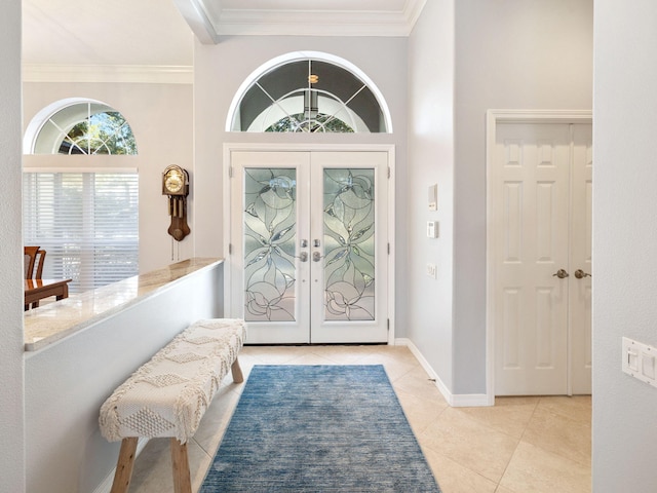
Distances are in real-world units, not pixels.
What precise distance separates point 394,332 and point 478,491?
204 cm

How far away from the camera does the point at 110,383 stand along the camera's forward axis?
5.40 ft

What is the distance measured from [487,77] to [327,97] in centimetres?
176

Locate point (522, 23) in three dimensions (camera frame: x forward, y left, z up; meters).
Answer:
(2.42, -1.31, 1.51)

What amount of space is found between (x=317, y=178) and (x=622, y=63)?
278 cm

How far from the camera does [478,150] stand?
8.00 feet

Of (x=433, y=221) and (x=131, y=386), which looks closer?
(x=131, y=386)

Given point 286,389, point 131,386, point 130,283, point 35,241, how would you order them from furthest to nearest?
point 35,241 > point 286,389 > point 130,283 > point 131,386

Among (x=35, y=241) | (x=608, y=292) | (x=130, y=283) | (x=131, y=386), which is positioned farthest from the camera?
(x=35, y=241)

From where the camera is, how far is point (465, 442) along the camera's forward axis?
2.06 m

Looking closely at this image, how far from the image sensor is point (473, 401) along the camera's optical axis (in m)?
2.47

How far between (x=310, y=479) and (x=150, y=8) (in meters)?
4.01

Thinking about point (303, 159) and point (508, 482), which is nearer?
point (508, 482)

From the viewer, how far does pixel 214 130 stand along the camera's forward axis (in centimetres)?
359

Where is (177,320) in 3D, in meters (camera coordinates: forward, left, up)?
(2.49, 1.05, -0.52)

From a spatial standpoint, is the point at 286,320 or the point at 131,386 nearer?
the point at 131,386

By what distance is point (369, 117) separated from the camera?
12.3 ft

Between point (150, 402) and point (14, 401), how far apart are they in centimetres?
51

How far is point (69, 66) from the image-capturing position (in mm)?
4445

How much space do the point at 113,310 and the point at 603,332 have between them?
6.20 feet

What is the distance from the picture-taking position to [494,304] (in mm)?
2463

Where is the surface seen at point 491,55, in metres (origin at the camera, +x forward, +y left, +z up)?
(2.42, -1.10, 1.28)

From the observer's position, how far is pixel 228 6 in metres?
3.39
